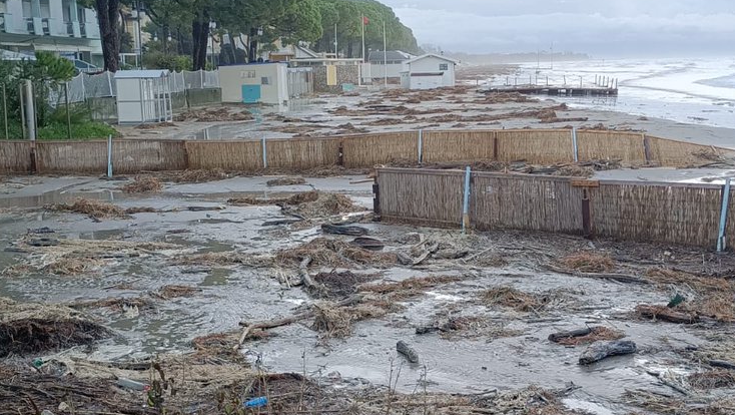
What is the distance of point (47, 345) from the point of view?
34.4 ft

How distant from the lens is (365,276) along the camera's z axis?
1428 centimetres

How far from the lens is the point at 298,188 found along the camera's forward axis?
81.2 feet

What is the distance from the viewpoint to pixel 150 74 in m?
45.2

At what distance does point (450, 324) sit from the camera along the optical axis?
11.4 meters

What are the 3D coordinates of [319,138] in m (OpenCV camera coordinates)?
(-1.32, -1.90, 28.35)

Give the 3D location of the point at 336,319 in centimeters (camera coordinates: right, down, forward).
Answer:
(-34, 126, 1147)

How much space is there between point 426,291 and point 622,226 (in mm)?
4288

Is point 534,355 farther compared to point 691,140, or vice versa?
point 691,140

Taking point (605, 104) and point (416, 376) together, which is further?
point (605, 104)

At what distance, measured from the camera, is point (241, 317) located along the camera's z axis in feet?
39.4

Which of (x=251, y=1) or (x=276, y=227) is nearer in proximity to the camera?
(x=276, y=227)

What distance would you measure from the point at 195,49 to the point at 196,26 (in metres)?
1.71

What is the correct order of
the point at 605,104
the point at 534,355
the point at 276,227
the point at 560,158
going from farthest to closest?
the point at 605,104, the point at 560,158, the point at 276,227, the point at 534,355

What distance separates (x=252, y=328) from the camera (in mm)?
11240

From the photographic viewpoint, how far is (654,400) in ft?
28.4

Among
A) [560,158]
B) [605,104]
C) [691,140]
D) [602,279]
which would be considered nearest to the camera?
[602,279]

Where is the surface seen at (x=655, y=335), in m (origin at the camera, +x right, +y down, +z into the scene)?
(3.09, 1.37, 10.91)

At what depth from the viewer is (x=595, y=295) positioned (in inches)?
509

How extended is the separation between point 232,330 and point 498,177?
7.17m

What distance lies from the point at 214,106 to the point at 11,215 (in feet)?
138

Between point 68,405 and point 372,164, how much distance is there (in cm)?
2055

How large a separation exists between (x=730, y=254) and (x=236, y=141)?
16247mm
